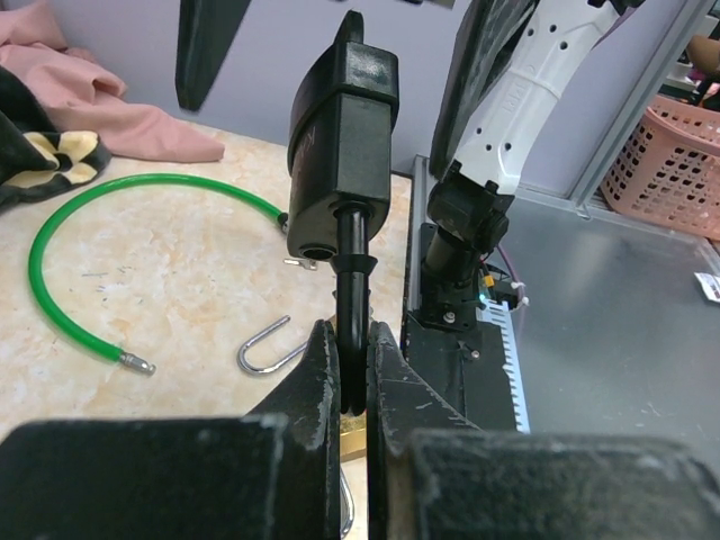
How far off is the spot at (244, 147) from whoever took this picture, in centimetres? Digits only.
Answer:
76.1
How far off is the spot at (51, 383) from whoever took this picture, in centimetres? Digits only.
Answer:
40.5
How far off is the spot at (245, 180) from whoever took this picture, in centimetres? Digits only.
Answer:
69.7
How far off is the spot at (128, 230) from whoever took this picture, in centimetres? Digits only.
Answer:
56.4
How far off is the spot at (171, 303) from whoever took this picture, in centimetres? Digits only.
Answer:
50.0
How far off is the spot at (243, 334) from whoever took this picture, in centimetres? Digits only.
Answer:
49.1
